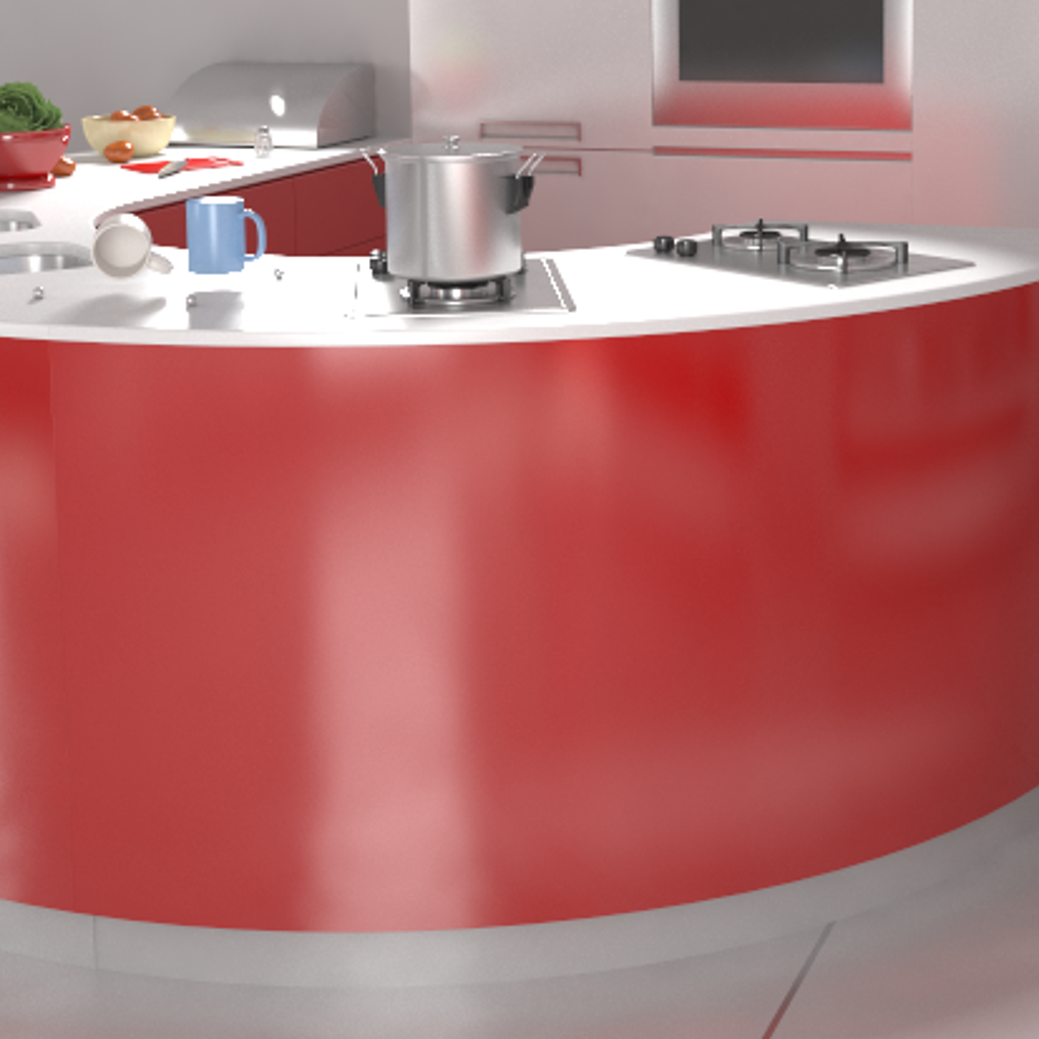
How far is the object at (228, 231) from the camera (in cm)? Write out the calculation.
Edges: (186, 235), (264, 235)
Real span ≈ 10.9 cm
Apparent span = 264 - 186 = 78 px
Focal length ≈ 2230 px
Distance = focal length * real span / apparent span = 2230 * 10.9 / 78 = 311.6 cm
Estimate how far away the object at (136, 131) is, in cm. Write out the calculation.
Edges: (82, 126), (176, 126)
Real span ≈ 20.7 cm
Apparent span = 176 - 82 = 94 px
Distance = focal length * real span / apparent span = 2230 * 20.7 / 94 = 491.1 cm
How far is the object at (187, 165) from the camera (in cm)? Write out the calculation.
Edges: (125, 170), (241, 162)
Real span ≈ 24.5 cm
Apparent span = sqrt((241 - 125)^2 + (170 - 162)^2) = 116 px
Distance = focal length * real span / apparent span = 2230 * 24.5 / 116 = 471.0 cm
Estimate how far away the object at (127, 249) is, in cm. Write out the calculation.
Edges: (92, 260), (169, 260)
Real span ≈ 10.7 cm
Apparent span = 169 - 92 = 77 px
Distance = focal length * real span / apparent span = 2230 * 10.7 / 77 = 309.9 cm
